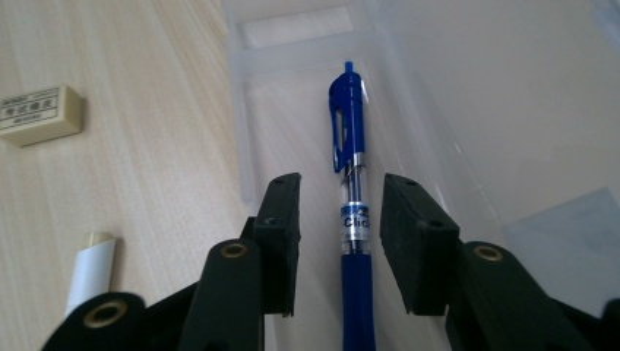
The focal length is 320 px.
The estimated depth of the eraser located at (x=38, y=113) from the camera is 15.1 cm.
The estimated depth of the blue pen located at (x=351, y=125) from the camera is 14.3 cm.
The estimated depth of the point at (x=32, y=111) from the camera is 15.1 cm.
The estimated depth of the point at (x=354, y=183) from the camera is 13.4 cm.
